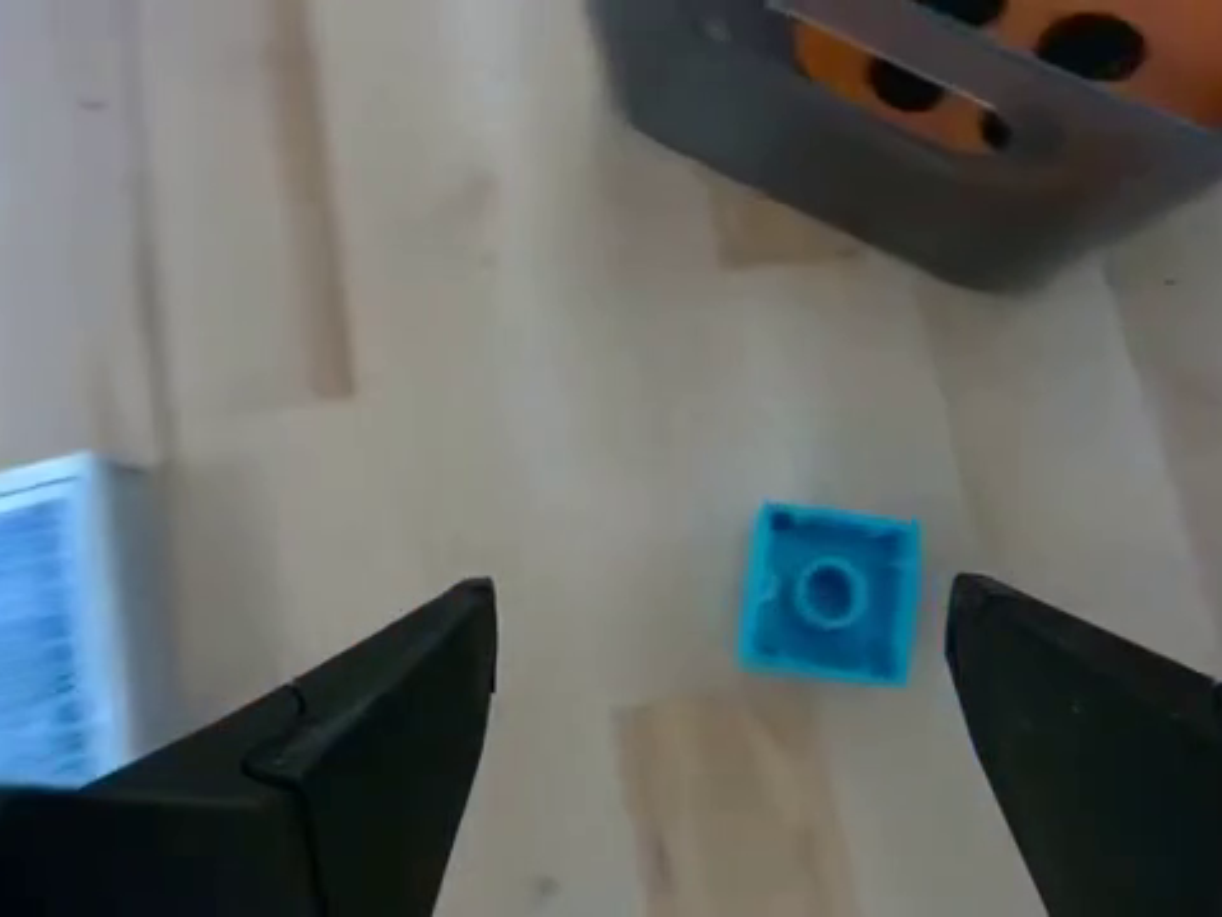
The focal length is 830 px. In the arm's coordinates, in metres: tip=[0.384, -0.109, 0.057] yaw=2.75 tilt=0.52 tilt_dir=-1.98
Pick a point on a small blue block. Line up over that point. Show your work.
Small blue block: at (828, 594)
Where the gripper would land: (699, 611)
Error right in the image ≈ 0.024 m
Error up in the image ≈ 0.003 m
Image right, in the arm's axes = (cos(yaw), sin(yaw)) = (cos(2.75), sin(2.75)) = (-0.924, 0.382)
Image up, in the arm's axes = (-sin(yaw), cos(yaw)) = (-0.382, -0.924)
Move = error right × image right + error up × image up = 0.024 × (-0.924, 0.382) + 0.003 × (-0.382, -0.924) = (-0.023, 0.006) m
Target = tip + move = (0.384, -0.109) + (-0.023, 0.006) = (0.361, -0.103) m
Distance to move = √((-0.023)² + 0.006²) = 0.024 m
Lined up before the move (within 0.02 m)? 0.024 ≥ 0.02, so no
